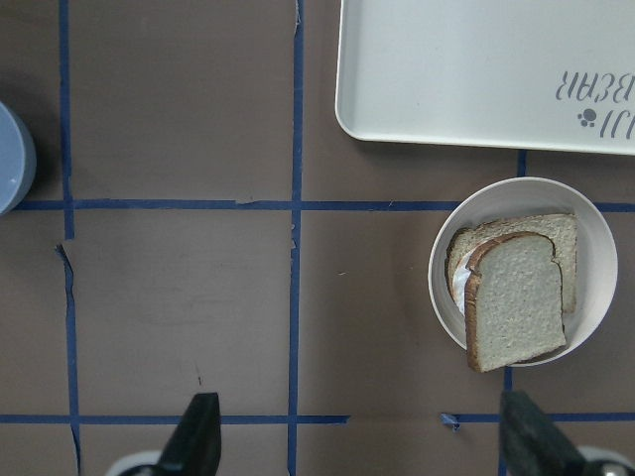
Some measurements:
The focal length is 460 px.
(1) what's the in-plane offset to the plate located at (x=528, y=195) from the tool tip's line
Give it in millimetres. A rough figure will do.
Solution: Right 201 mm; up 69 mm
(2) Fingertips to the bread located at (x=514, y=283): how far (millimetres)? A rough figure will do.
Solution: 347 mm
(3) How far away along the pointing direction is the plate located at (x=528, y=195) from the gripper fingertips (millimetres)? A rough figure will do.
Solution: 318 mm
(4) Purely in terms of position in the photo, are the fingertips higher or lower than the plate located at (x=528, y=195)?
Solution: Lower
